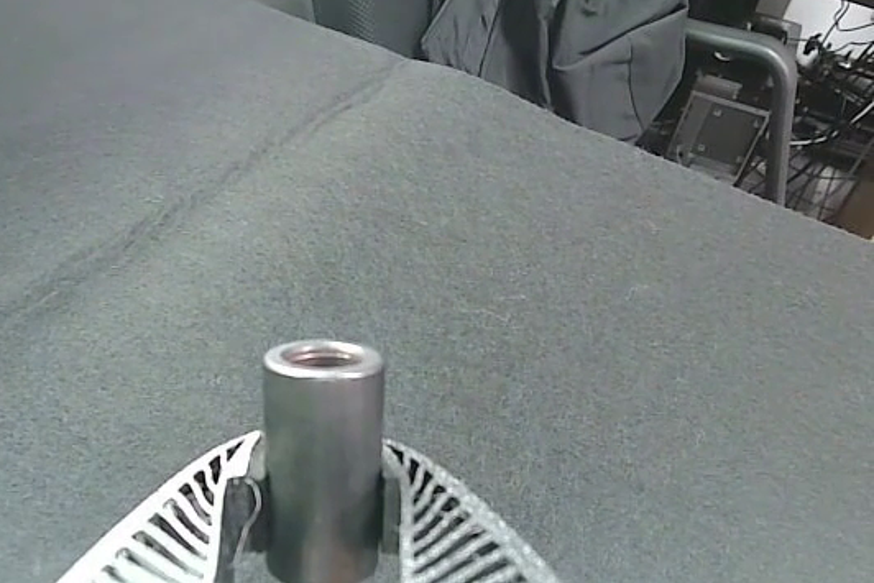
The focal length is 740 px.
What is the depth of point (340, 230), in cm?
35.6
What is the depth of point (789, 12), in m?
1.56
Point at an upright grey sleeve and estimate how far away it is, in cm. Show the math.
Location: (324, 457)
Opposite edges: (264, 463), (381, 465)
Size in pixels = √((381 − 264)² + (465 − 463)²) = 117 px
Physical size ≈ 1.9 cm
Distance = focal length × physical size / size in pixels = 740 × 1.9 / 117 = 12.0 cm
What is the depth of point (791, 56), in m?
0.83
